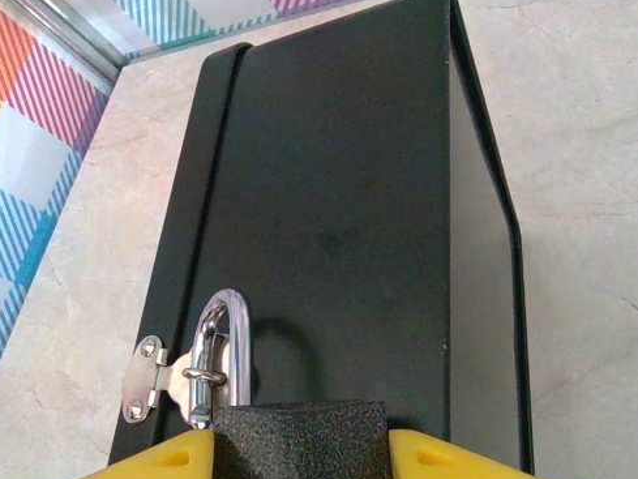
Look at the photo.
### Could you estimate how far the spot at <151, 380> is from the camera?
12.7 cm

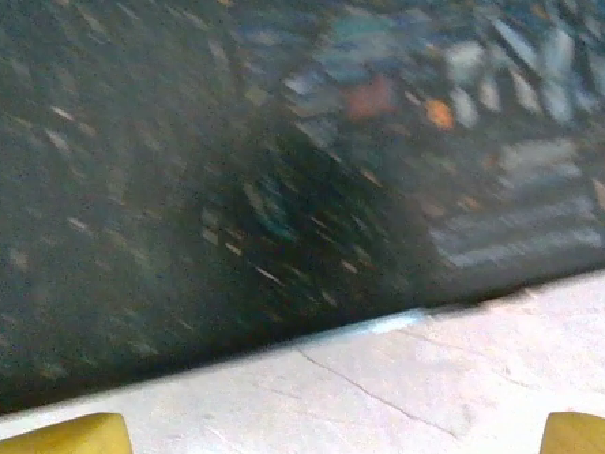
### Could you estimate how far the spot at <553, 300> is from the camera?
16.2 cm

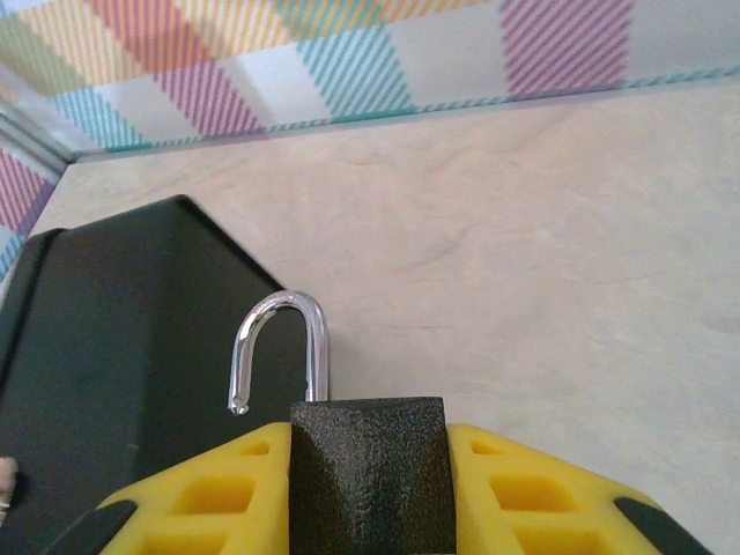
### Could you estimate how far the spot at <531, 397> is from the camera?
27.4 cm

